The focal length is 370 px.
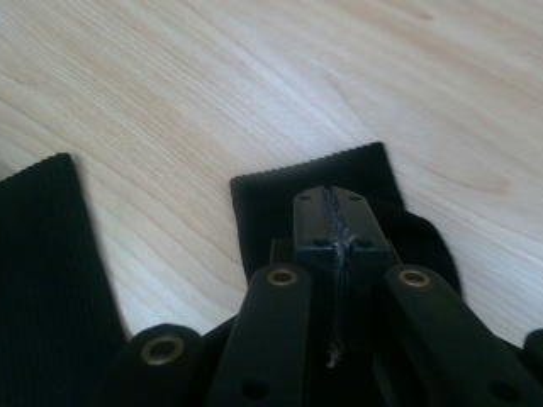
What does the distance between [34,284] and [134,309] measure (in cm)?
4.8

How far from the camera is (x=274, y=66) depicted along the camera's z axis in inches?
7.41

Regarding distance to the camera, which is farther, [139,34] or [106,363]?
[139,34]

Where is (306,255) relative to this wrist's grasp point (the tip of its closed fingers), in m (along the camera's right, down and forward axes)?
(-0.007, 0.005, -0.033)

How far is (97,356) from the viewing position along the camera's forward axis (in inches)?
6.20

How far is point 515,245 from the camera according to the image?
0.495ft

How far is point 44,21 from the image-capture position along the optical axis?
8.44 inches

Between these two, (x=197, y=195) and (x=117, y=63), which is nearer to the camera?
(x=197, y=195)

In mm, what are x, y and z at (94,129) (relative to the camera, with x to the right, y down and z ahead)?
(-90, -37, 191)

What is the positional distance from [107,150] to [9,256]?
6.6 centimetres

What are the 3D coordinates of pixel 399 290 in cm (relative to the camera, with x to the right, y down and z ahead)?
(2.4, 1.6, 6.8)

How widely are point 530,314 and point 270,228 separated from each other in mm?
112

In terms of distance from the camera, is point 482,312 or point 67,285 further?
point 67,285

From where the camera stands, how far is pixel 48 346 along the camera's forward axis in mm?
161

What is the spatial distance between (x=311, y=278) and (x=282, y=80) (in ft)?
0.449

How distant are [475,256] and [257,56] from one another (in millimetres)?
142

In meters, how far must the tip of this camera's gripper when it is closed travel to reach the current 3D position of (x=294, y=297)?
0.047

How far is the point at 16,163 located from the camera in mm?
191

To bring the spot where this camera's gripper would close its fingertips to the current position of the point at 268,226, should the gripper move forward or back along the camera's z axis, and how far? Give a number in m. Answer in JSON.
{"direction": "forward", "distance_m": 0.050}

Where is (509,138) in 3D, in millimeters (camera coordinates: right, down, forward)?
(110, -30, 163)

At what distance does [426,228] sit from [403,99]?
0.064 m

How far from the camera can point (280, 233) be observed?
0.528 feet

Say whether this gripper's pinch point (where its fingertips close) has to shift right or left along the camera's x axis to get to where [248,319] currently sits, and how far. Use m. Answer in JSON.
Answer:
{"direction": "left", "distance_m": 0.018}

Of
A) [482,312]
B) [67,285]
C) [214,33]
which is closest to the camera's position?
[482,312]

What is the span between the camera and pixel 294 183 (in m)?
0.166

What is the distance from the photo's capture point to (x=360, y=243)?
79mm

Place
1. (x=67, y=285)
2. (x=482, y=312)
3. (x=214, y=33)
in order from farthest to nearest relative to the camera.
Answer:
(x=214, y=33), (x=67, y=285), (x=482, y=312)
